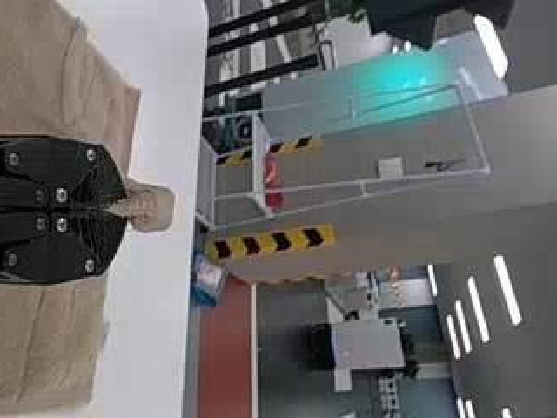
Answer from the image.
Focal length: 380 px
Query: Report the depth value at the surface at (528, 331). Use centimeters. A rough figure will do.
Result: 520 centimeters.
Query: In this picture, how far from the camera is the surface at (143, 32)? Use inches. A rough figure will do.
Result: 19 inches.
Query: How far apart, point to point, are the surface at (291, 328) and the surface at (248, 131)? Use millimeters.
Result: 2369 millimeters.
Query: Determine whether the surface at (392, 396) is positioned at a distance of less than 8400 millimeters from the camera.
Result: Nope.
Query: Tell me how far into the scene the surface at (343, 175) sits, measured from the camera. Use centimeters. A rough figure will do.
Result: 226 centimeters.
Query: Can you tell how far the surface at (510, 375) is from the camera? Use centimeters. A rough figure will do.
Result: 635 centimeters.
